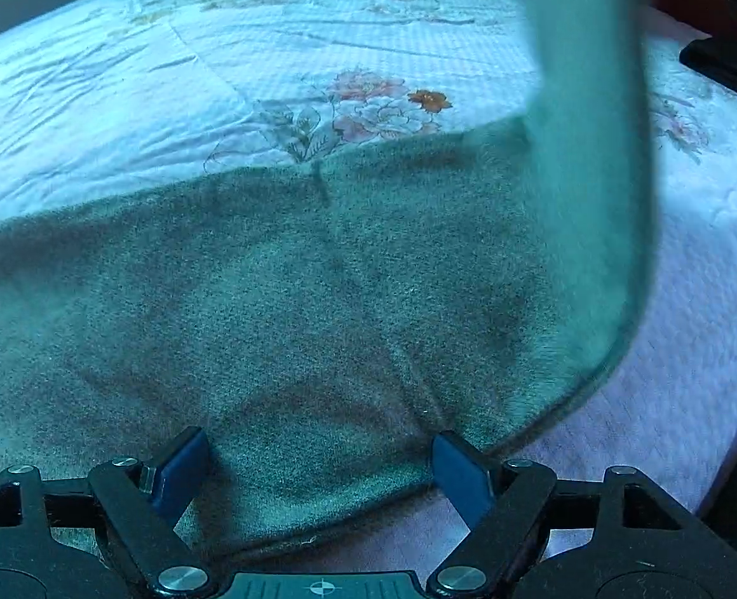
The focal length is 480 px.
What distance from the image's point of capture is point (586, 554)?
0.063m

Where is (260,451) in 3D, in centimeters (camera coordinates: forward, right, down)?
(13.3, -3.2, 4.5)

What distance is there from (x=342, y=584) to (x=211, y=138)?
0.911 feet

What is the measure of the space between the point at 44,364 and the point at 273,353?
3.52 inches

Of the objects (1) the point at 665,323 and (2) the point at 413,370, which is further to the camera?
(1) the point at 665,323

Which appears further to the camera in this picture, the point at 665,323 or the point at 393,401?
the point at 665,323

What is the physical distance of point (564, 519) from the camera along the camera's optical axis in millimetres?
86

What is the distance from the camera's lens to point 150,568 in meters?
0.058

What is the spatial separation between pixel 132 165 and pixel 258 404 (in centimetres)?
19.8

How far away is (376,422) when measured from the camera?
0.141m

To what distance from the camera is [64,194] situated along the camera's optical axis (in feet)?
0.783

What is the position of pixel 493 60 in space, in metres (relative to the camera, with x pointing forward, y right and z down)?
(0.393, 0.120, -0.222)

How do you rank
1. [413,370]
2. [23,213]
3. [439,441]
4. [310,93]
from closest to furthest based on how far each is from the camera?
[439,441] < [413,370] < [23,213] < [310,93]

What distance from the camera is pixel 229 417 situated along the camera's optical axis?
0.454 ft

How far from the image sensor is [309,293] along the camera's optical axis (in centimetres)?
17.9

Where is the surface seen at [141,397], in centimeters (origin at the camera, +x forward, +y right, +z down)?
(14.0, -7.4, 3.2)

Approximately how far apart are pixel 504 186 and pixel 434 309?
8.6 cm

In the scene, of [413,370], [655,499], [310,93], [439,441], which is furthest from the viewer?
[310,93]

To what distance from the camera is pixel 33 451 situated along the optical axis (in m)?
0.118

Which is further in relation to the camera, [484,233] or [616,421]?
[484,233]

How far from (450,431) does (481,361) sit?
0.111 ft

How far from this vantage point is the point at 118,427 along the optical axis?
131 millimetres
